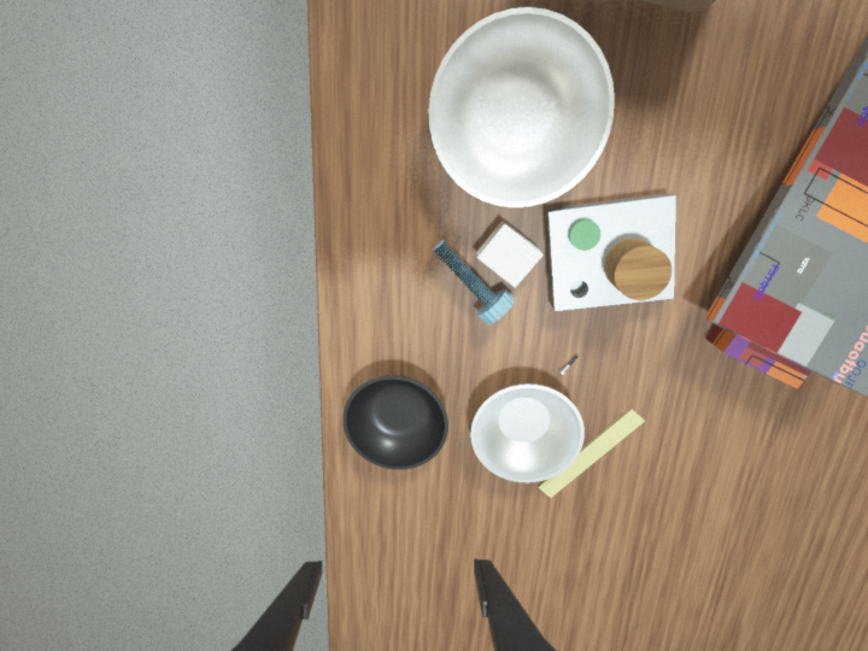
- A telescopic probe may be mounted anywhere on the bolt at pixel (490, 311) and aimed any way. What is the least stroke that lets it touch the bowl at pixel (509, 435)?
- 5.1 cm
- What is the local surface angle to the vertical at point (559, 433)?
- 50°
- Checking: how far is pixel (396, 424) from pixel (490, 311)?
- 13.5 cm
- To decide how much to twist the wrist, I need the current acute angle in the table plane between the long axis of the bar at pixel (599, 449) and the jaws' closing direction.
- 50°
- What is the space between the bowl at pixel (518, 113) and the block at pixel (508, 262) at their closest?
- 1.5 cm
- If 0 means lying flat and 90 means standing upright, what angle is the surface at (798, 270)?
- 10°
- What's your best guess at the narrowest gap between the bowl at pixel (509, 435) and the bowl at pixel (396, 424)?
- 1.8 cm
